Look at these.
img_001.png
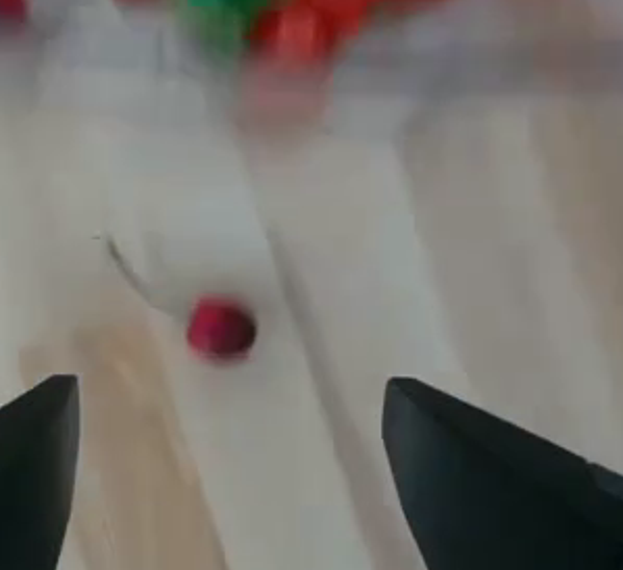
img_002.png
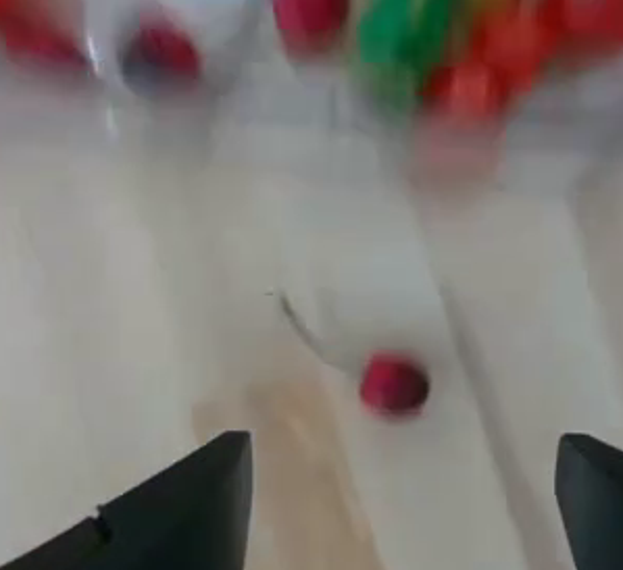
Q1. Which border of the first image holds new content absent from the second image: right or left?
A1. Right

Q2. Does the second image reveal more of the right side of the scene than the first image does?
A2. No

